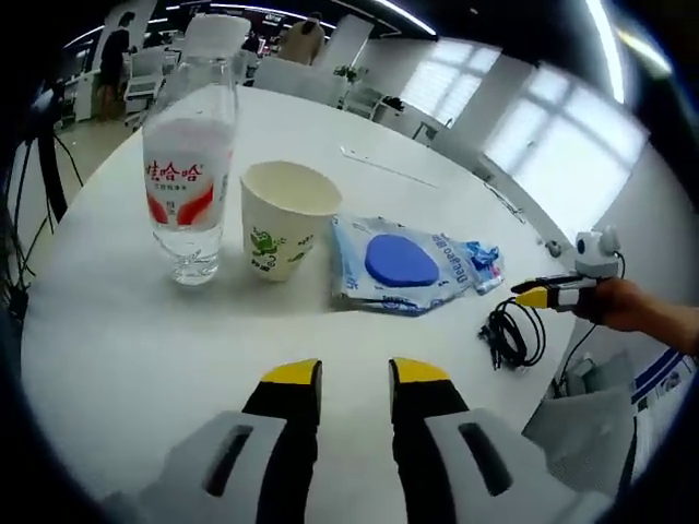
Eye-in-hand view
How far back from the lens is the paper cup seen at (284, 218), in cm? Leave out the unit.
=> 13.3
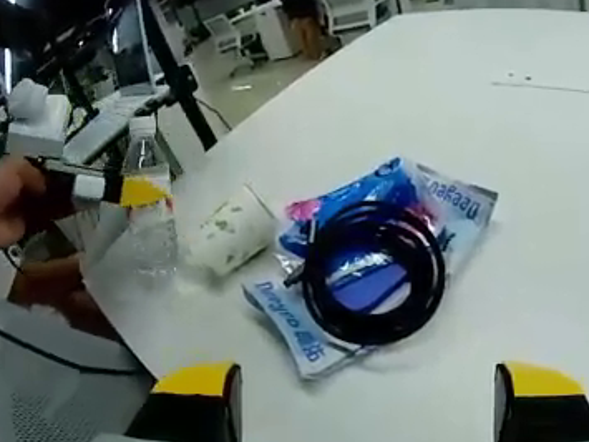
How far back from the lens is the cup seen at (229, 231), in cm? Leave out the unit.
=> 33.0
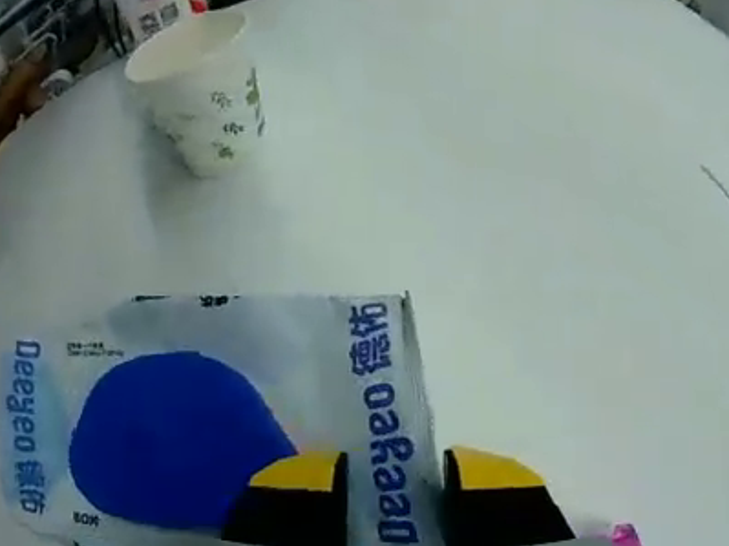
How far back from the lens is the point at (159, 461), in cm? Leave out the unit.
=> 12.1
